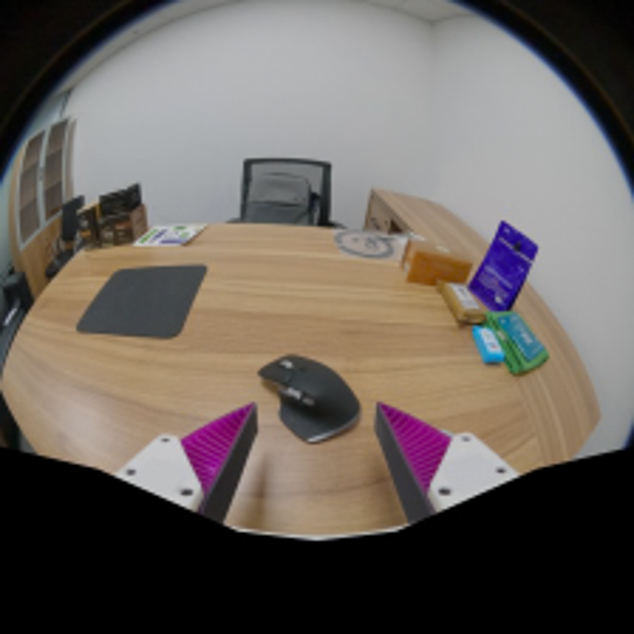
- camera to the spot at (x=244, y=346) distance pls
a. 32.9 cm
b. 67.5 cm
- a
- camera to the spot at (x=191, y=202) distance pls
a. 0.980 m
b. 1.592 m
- b
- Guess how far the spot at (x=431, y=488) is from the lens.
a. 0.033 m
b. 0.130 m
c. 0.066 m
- c
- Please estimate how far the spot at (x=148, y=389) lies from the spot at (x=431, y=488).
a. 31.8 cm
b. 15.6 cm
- a
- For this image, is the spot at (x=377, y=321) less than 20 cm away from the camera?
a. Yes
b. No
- b
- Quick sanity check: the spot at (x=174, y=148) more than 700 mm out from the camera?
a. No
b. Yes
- b
